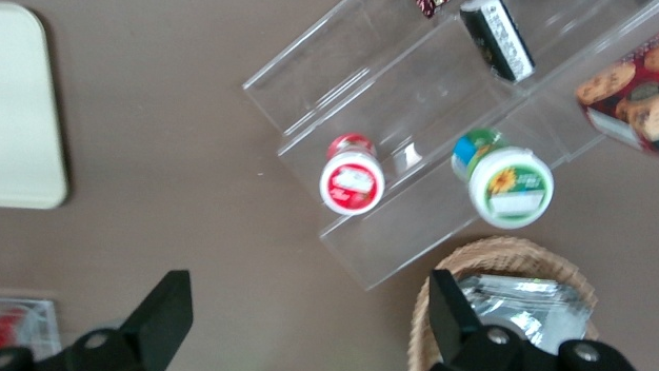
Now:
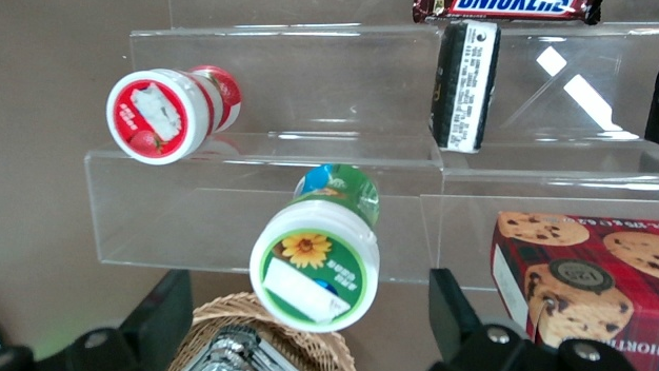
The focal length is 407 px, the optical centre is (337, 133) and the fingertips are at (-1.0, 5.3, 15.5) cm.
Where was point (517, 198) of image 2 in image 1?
[575, 75]
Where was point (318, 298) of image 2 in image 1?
[525, 201]
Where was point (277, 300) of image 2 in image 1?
[506, 217]
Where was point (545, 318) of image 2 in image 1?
[643, 124]
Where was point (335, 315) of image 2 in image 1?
[538, 204]
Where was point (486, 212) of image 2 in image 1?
[566, 97]
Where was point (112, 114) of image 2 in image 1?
[330, 199]
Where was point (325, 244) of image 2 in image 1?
[509, 174]
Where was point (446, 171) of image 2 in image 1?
[527, 93]
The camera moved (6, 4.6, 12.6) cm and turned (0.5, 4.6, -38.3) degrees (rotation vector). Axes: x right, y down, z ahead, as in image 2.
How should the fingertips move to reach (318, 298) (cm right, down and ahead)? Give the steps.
In image 1: (525, 201)
Lens distortion: small
Without the rotation = (525, 201) rotated by (-0.5, -4.6, 38.3) degrees = (409, 292)
Parallax in x = 409 - 318 = 91 px
Pixels from centre = 409 - 337 = 72 px
Depth = (focal length · move right - pixels from centre · move ahead) / parallax = (407 · 6 - 72 · 12.6) / 91 = (2442 - 907.2) / 91 = 1534.8 / 91 = 16.9 cm
Right of the camera = (x - centre x) · depth / focal length = (318 - 337) · 16.9 / 407 = -0.8 cm
Down from the camera = (y - centre y) · depth / focal length = (298 - 133) · 16.9 / 407 = 6.9 cm
From the fingertips = (right, down, depth) - fingertips = (-0.8, 6.9, 16.9) - (-1.0, 5.3, 15.5) = (0.2, 1.6, 1.4) cm
Between the fingers? maybe
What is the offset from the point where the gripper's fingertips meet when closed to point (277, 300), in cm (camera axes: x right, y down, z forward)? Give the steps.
In image 1: (506, 217)
Lens distortion: small
Without the rotation = (506, 217) rotated by (-0.5, -4.6, 38.3) degrees = (385, 293)
Parallax in x = 385 - 277 = 108 px
Pixels from centre = 385 - 337 = 48 px
Depth = (focal length · move right - pixels from centre · move ahead) / parallax = (407 · 6 - 48 · 12.6) / 108 = (2442 - 604.8) / 108 = 1837.2 / 108 = 17.0 cm
Right of the camera = (x - centre x) · depth / focal length = (277 - 337) · 17.0 / 407 = -2.5 cm
Down from the camera = (y - centre y) · depth / focal length = (300 - 133) · 17.0 / 407 = 7.0 cm
From the fingertips = (right, down, depth) - fingertips = (-2.5, 7.0, 17.0) - (-1.0, 5.3, 15.5) = (-1.5, 1.7, 1.5) cm
Between the fingers? no
